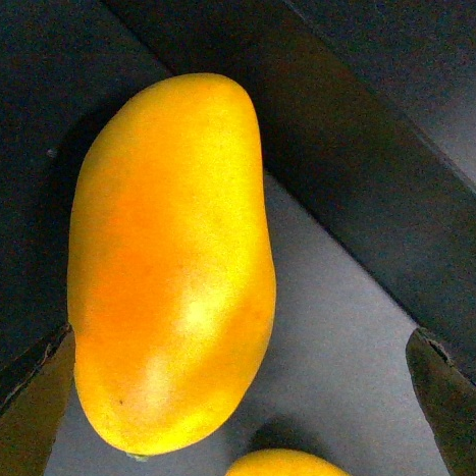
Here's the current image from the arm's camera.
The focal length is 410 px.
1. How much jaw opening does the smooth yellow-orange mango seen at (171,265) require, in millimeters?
roughly 60mm
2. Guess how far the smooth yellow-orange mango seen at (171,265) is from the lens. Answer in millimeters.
roughly 103mm
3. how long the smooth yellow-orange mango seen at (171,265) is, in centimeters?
roughly 10.5cm
